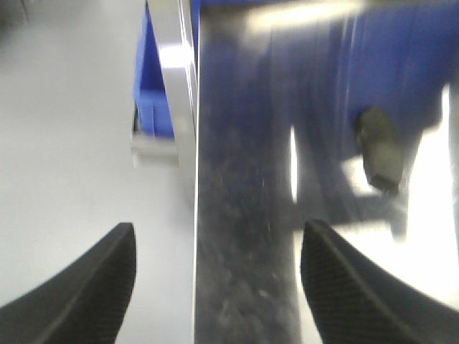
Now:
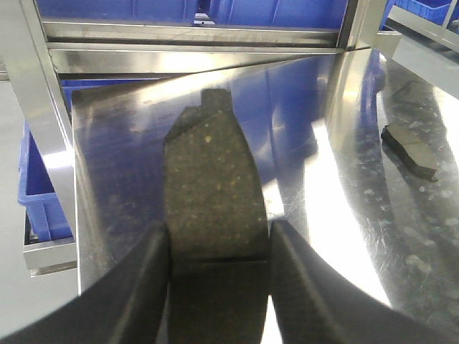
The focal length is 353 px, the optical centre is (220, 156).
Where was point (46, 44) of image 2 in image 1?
out of view
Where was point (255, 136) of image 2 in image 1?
[395, 89]
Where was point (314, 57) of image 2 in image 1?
out of view
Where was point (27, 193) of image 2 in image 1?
[140, 88]
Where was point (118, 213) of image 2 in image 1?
[236, 148]
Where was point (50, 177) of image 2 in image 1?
[165, 81]
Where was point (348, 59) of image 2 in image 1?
out of view
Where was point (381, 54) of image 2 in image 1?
out of view
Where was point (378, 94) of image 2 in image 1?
out of view
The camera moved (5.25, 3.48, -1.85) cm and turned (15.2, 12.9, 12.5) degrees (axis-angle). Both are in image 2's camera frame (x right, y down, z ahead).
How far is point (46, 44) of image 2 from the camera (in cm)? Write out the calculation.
Match in image 1: out of view, so can't triangulate
Estimated depth ~ 53.5 cm
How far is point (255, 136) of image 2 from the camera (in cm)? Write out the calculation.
Match in image 1: (395, 89)
Lens distortion: small
With the camera's turn undone = (395, 89) rotated by (-15.2, -12.9, -12.5) degrees = (295, 160)
Shift in x = 295 - 255 = 40 px
Pixels from centre = 295 - 220 = 75 px
Depth = (focal length * move right - pixels from centre * move ahead) / shift = (353 * 5.25 - 75 * (-1.85)) / 40 = (1853.25 - (-138.75)) / 40 = 1992 / 40 = 49.8 cm
